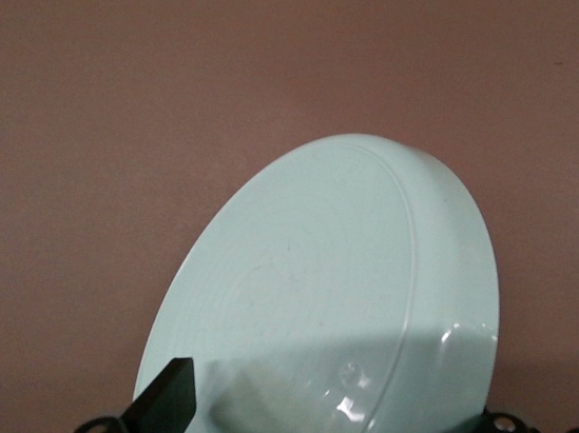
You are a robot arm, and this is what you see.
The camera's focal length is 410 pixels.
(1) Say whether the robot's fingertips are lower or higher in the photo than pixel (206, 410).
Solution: higher
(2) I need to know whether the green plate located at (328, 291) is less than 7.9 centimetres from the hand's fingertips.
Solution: yes
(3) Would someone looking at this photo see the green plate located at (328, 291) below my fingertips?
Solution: no
